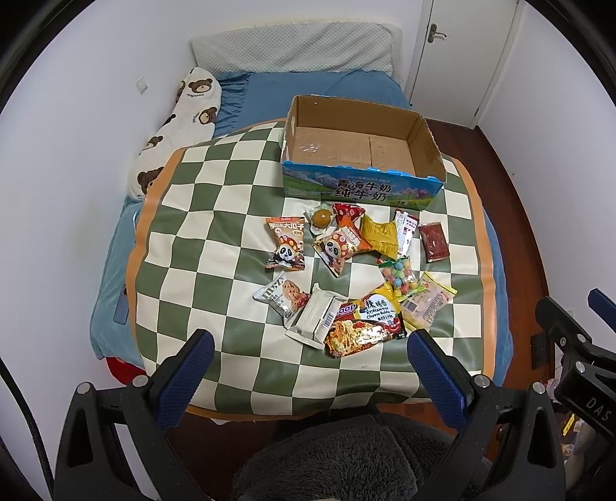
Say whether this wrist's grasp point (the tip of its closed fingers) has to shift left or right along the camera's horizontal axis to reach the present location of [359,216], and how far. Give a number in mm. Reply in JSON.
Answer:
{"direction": "right", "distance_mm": 103}

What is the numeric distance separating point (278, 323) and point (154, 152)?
1.113 meters

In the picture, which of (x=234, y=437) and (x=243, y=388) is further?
(x=234, y=437)

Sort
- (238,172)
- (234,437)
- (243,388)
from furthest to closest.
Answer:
(234,437)
(238,172)
(243,388)

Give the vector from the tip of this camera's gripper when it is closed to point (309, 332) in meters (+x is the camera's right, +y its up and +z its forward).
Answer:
(0.003, -0.092, 0.274)

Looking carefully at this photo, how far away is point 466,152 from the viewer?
1637mm

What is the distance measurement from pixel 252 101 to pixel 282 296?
4.378ft

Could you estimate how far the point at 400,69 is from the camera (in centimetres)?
130.1

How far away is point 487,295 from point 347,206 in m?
0.384

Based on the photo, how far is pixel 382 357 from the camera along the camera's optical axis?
15.40 inches

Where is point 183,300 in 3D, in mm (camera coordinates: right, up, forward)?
(-251, -79, 421)

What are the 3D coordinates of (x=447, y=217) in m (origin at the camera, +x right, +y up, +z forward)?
(0.337, 0.103, 0.489)

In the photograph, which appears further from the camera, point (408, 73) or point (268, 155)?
point (408, 73)

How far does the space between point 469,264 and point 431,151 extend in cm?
27.1

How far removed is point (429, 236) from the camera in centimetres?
46.2

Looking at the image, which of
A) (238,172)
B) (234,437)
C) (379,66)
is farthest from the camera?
(379,66)

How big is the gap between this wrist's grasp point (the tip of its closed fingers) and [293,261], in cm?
31.7

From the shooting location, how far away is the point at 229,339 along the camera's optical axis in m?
0.406

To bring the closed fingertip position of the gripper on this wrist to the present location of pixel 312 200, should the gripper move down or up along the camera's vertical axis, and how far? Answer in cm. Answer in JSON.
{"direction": "up", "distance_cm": 16.0}

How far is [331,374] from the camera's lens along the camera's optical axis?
0.390 m

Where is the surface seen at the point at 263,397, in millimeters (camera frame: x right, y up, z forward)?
(-82, -254, 381)

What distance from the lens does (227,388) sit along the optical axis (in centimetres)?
38.0

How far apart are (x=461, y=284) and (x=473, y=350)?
0.151 metres

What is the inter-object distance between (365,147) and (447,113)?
2028 mm

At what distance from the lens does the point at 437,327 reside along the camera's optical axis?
407 mm

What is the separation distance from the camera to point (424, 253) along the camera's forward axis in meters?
0.462

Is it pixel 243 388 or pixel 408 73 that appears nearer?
pixel 243 388
